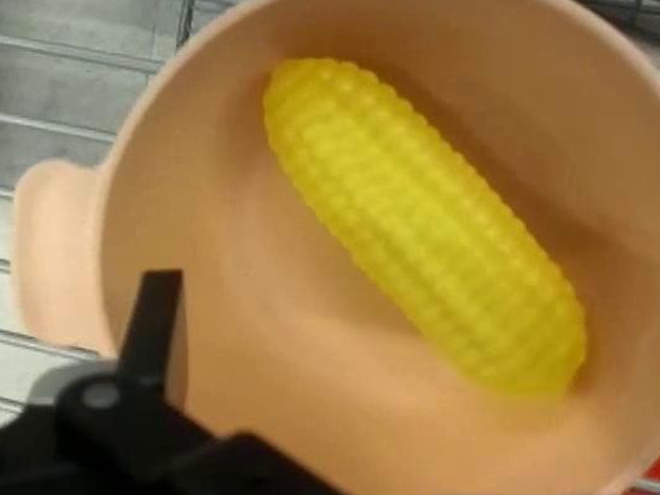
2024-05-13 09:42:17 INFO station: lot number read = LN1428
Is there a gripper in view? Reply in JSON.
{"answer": "yes"}

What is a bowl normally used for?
It is normally used for holding, mixing or serving food.

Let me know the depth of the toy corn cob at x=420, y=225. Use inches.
7.4 inches.

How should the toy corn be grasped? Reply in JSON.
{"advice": "Grip it gently across its narrow middle and lift it straight up."}

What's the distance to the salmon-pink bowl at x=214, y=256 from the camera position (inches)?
8.3 inches.

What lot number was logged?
Lot number LN1428

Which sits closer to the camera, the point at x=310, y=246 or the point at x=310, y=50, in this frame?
The point at x=310, y=50.

